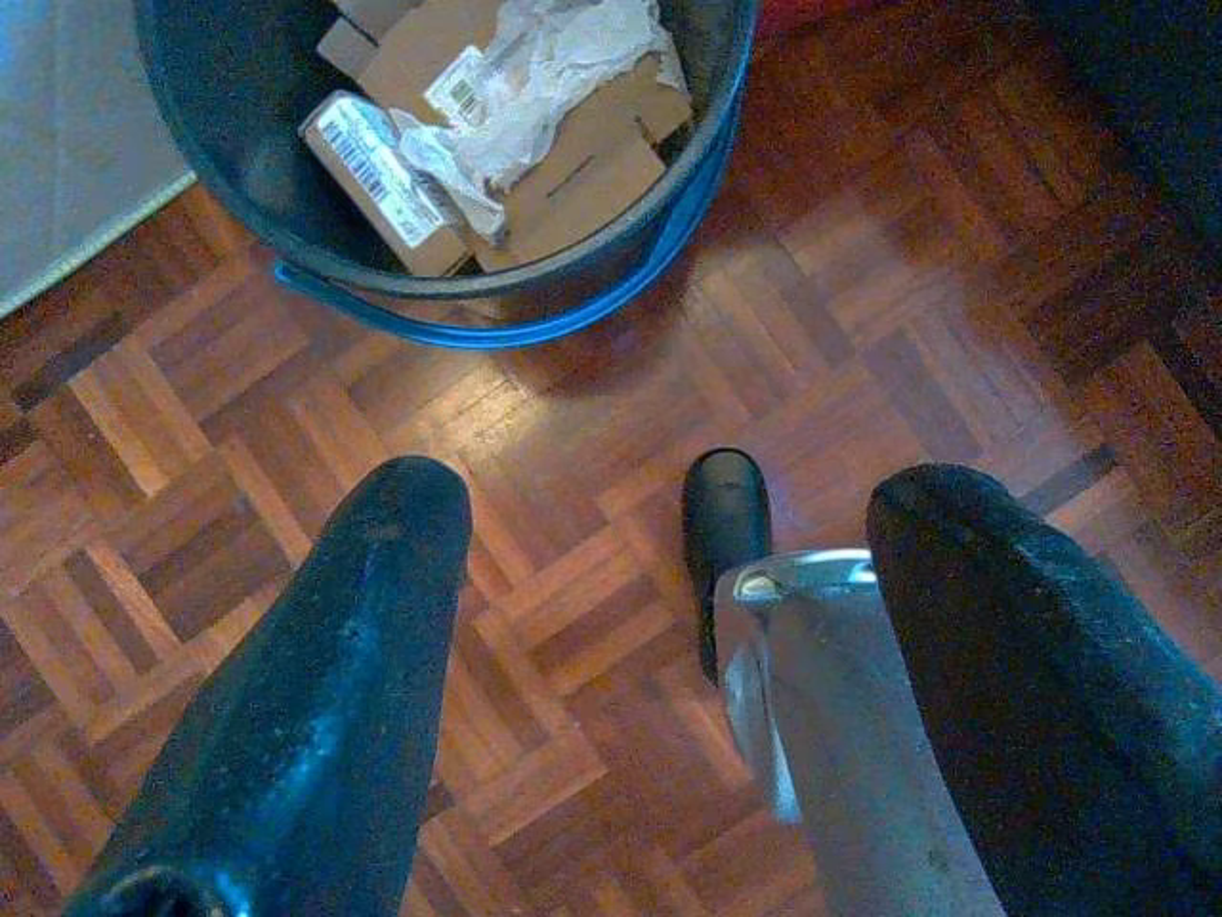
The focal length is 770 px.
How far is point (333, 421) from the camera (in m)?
0.65
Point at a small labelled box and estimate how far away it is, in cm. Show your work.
Pixel: (384, 172)
Edges: (324, 102), (457, 265)
Apparent size = √((457 - 324)² + (265 - 102)²) = 210 px
Actual size ≈ 12.5 cm
Distance = focal length · actual size / apparent size = 770 · 12.5 / 210 = 45.8 cm
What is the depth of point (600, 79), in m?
0.47
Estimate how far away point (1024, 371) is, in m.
0.61
